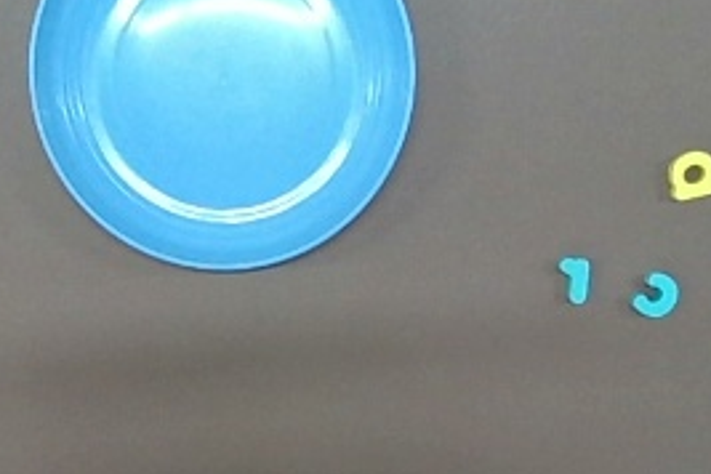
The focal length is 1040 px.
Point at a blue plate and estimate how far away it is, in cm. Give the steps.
Pixel: (222, 49)
Edges: (30, 71), (414, 71)
Size in pixels = 414 - 30 = 384 px
True size ~ 19.7 cm
Depth = focal length * true size / size in pixels = 1040 * 19.7 / 384 = 53.4 cm
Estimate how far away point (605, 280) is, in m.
0.58
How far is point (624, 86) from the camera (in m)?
0.55
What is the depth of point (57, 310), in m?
0.58
